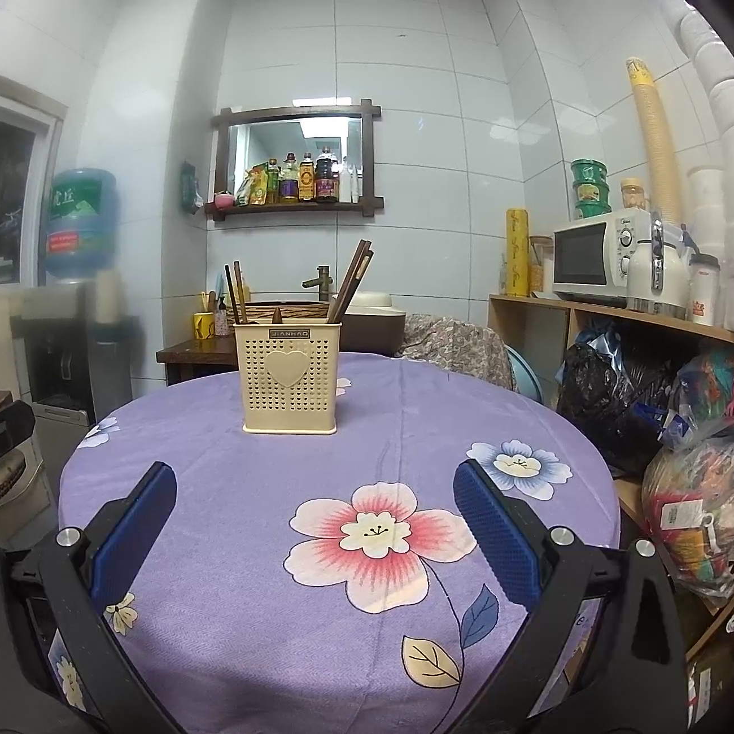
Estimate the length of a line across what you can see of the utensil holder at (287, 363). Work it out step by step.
Real span: about 13.1 cm
Opposite edges: (240, 376), (336, 376)
Span in pixels = 336 - 240 = 96 px
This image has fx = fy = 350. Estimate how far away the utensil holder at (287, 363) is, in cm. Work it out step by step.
Distance from the camera = focal length * real span / span in pixels = 350 * 13.1 / 96 = 47.8 cm
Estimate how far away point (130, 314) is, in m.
1.162
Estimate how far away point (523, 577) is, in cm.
5.9
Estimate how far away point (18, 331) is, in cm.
89.7
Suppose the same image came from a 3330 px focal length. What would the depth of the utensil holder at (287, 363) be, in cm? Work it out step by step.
Distance from the camera = focal length * real span / span in pixels = 3330 * 13.1 / 96 = 454.4 cm
